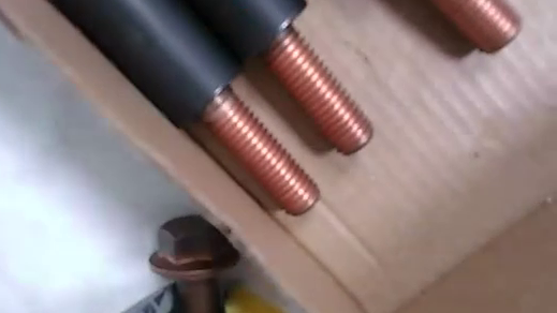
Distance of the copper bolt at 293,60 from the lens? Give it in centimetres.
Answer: 10.9
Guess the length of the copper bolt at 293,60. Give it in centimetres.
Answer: 3.2
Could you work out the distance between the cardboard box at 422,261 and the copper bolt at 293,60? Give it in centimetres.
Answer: 6.5
